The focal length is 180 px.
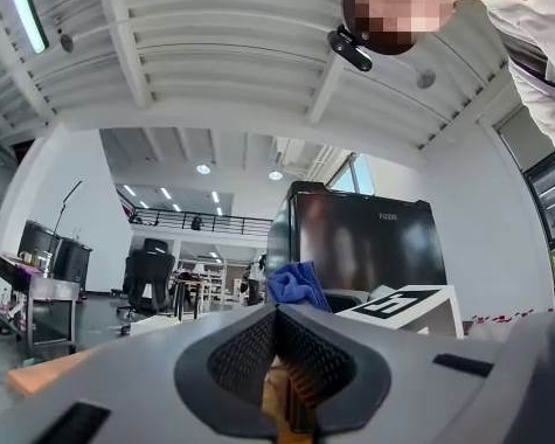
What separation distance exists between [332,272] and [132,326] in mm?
770

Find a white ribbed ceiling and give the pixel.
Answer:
[195, 40]

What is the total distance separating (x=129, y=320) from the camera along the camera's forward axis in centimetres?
212.8

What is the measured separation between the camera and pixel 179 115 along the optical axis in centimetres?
159.7

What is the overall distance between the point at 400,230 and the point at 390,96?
85.79 inches

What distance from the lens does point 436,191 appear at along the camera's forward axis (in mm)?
2069

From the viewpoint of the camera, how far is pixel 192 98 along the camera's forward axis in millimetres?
1640

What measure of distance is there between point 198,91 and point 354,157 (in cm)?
443.4

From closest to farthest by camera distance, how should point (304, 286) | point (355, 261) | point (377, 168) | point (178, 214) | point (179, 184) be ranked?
1. point (304, 286)
2. point (355, 261)
3. point (377, 168)
4. point (179, 184)
5. point (178, 214)

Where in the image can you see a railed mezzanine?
(195,226)

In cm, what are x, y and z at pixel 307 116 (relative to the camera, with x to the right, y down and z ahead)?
(35.0, -121.4, 182.6)

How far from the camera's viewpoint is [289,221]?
1.109 ft

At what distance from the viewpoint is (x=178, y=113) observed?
1.595 meters

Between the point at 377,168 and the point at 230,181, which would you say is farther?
the point at 230,181

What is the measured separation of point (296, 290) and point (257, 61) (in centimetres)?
196.9

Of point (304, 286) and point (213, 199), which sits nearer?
point (304, 286)

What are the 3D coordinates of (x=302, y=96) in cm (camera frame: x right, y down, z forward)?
(27.3, -138.5, 168.8)

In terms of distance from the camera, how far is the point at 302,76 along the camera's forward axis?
4.815ft

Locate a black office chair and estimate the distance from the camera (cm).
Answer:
(147, 273), 167.7 cm

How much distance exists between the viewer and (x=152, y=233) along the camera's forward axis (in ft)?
17.632
